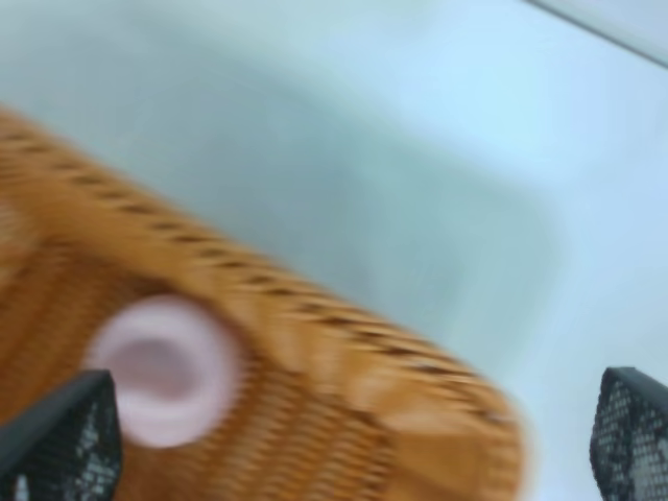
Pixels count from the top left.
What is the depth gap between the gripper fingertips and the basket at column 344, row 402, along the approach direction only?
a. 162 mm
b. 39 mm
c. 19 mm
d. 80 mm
a

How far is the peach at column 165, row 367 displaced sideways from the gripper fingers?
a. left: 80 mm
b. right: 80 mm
a

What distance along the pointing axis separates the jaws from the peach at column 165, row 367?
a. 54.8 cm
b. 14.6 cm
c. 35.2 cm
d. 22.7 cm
b

